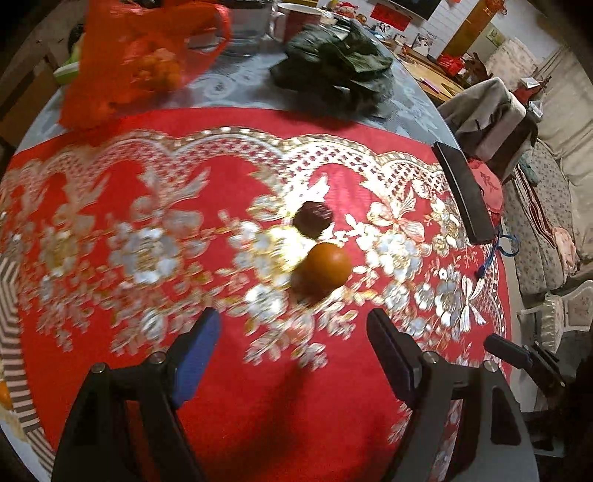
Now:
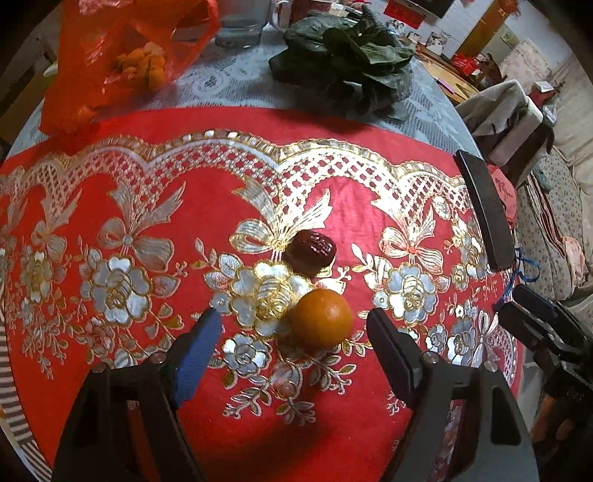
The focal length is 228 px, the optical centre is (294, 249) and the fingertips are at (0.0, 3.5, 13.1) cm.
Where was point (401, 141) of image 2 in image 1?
[384, 135]
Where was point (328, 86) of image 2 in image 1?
[322, 91]
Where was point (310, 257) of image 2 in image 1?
[313, 223]
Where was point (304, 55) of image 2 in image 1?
[301, 64]
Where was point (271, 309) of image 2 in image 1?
[284, 263]
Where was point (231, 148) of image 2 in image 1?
[244, 141]
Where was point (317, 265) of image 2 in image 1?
[319, 229]
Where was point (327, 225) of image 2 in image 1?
[326, 200]
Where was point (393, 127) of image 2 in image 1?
[377, 124]
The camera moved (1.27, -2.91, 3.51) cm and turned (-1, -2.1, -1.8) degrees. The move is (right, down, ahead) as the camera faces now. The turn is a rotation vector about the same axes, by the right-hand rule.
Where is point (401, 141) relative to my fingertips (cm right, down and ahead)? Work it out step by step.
Same point in image 1: (384, 135)
Lens distortion: too large to triangulate
Depth by eye ≈ 20.9 cm
Right of the camera ≈ 11.8 cm
Down from the camera ≈ -11.8 cm
From the fingertips = (right, down, depth) - fingertips = (11.8, -11.8, 20.9) - (0.0, 3.5, 13.1) = (11.8, -15.3, 7.8) cm
Between the fingers? no
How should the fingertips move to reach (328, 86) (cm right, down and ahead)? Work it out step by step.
Same point in image 1: (322, 91)
Lens distortion: too large to triangulate
Depth by eye ≈ 19.1 cm
Right of the camera ≈ 3.6 cm
Down from the camera ≈ -16.9 cm
From the fingertips = (right, down, depth) - fingertips = (3.6, -16.9, 19.1) - (0.0, 3.5, 13.1) = (3.6, -20.4, 6.0) cm
Between the fingers? no
